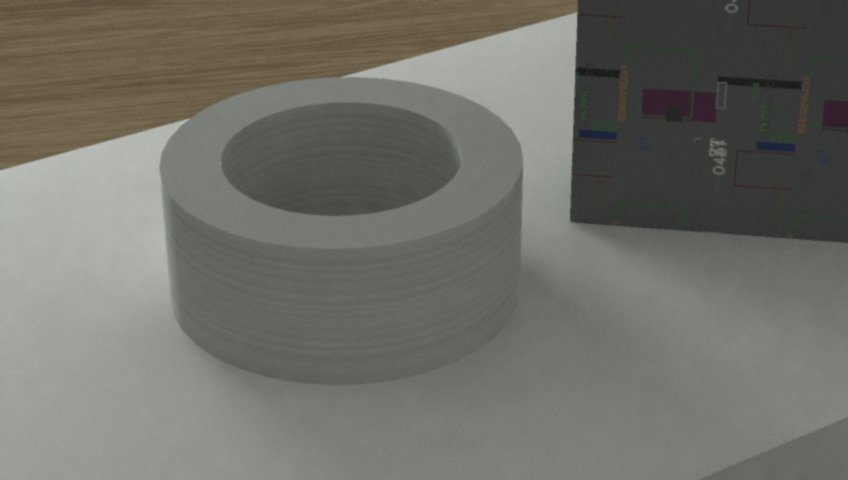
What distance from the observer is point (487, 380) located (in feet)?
1.989

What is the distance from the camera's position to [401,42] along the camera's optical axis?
3.312m

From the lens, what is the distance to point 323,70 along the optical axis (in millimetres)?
3221

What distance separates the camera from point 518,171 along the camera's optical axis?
62.0 cm

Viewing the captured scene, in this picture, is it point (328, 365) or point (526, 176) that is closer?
point (328, 365)

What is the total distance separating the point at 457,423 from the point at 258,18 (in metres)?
2.859

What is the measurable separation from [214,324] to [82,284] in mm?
66

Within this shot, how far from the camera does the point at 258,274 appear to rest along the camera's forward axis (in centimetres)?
59.0

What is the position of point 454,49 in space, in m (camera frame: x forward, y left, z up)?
(0.810, -0.012, 0.077)

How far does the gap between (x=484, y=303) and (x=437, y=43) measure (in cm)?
271.5

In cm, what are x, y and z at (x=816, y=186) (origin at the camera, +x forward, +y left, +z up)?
(66.6, -13.1, 1.8)

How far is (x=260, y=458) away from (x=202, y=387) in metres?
0.041

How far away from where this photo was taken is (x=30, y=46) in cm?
330.7

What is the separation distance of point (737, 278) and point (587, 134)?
0.069 metres

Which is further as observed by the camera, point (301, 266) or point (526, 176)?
point (526, 176)

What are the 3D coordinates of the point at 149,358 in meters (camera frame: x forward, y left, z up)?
(0.618, 0.085, -0.037)

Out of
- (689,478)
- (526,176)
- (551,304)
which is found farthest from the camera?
(526,176)

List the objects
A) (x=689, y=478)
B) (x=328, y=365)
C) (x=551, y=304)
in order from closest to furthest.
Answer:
1. (x=689, y=478)
2. (x=328, y=365)
3. (x=551, y=304)

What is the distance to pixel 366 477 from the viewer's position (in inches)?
22.24

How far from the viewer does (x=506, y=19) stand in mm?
3389

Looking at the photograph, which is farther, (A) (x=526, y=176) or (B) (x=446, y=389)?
(A) (x=526, y=176)

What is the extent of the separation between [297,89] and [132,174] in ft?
0.277

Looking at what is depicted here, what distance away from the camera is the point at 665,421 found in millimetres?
587
